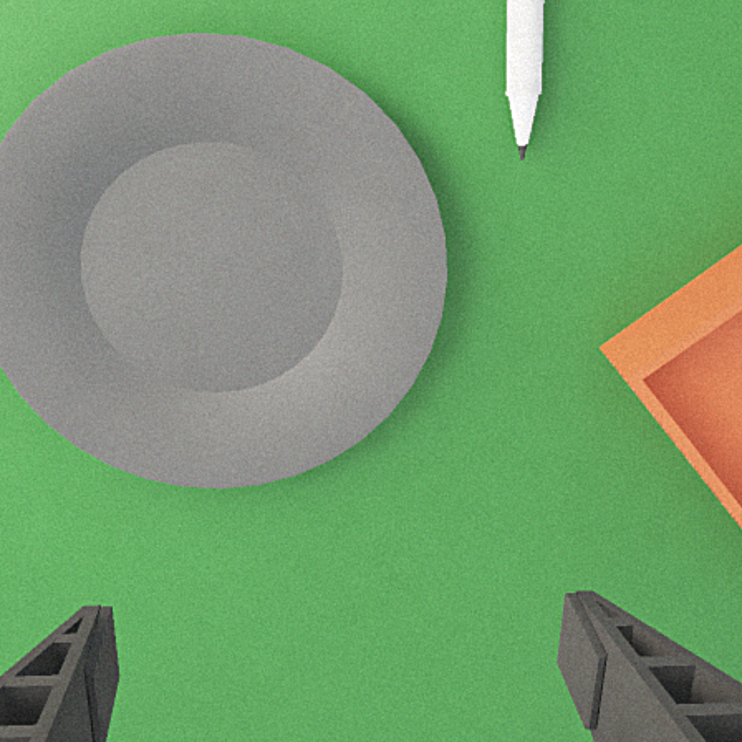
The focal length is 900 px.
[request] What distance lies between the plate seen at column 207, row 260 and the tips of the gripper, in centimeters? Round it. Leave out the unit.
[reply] 23
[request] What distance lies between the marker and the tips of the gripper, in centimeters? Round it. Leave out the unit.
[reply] 25
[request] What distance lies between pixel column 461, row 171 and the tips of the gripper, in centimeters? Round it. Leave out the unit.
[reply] 24
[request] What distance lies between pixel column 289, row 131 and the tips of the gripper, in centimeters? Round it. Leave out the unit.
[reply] 23
